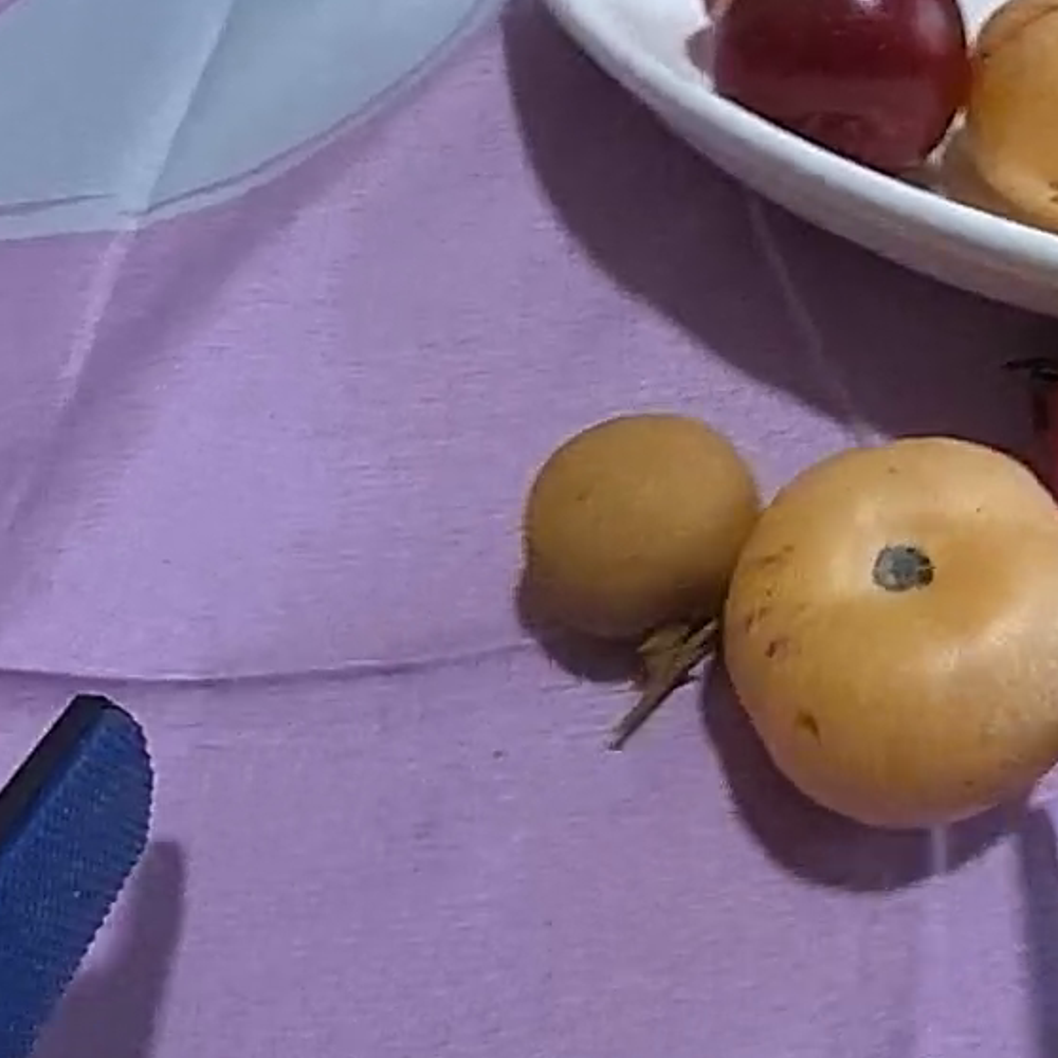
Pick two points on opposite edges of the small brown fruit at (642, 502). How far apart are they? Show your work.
Actual span ≈ 2.9 cm
Opposite edges: (596, 643), (672, 414)
Span in the image = √((672 - 596)² + (643 - 414)²) = 241 px
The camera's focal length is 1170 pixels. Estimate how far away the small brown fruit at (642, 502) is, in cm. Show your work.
Depth = focal length · actual span / span in the image = 1170 · 2.9 / 241 = 14.1 cm
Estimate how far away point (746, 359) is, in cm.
18.1
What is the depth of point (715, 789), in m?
0.135
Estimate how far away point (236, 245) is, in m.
0.210
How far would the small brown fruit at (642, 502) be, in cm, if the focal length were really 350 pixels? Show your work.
Depth = focal length · actual span / span in the image = 350 · 2.9 / 241 = 4.2 cm
